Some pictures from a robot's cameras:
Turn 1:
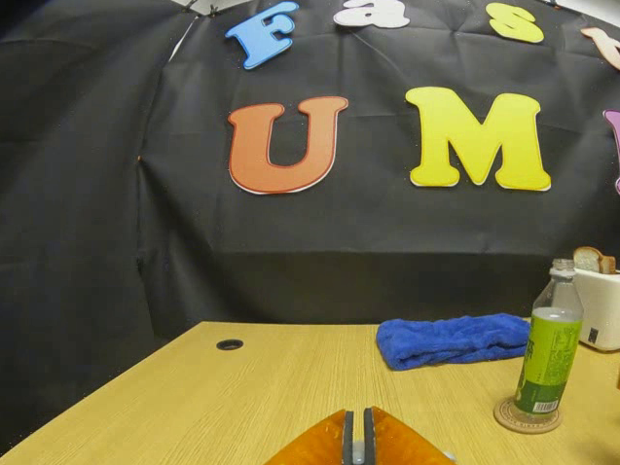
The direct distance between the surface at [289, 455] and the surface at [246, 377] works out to 37 centimeters.
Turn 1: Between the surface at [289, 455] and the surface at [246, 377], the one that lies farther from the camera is the surface at [246, 377].
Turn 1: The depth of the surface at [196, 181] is 75 centimeters.
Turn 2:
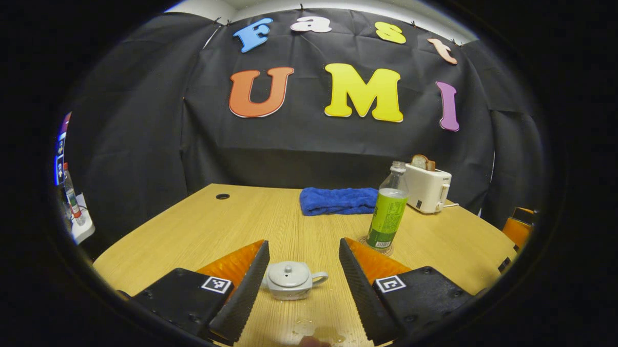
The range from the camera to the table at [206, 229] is 33 centimeters.
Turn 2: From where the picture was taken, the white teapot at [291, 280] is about 15 centimeters away.
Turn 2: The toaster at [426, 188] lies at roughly 42 centimeters from the camera.
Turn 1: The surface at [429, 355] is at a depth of 41 centimeters.
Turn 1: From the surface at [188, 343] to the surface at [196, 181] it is 44 centimeters.
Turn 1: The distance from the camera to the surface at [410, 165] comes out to 66 centimeters.
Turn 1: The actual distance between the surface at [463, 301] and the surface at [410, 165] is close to 36 centimeters.
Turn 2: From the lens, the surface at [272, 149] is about 64 centimeters away.
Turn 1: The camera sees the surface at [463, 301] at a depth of 60 centimeters.
